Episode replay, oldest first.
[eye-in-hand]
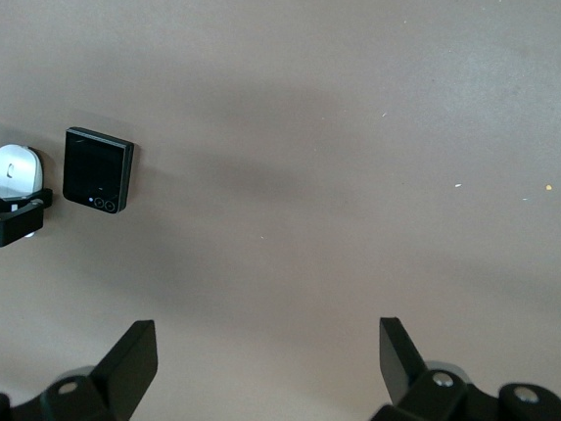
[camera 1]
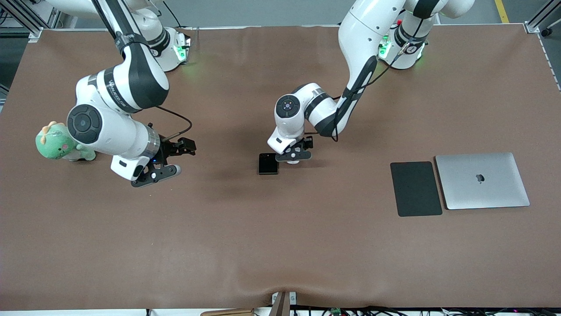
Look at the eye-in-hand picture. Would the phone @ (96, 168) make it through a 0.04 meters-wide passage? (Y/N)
N
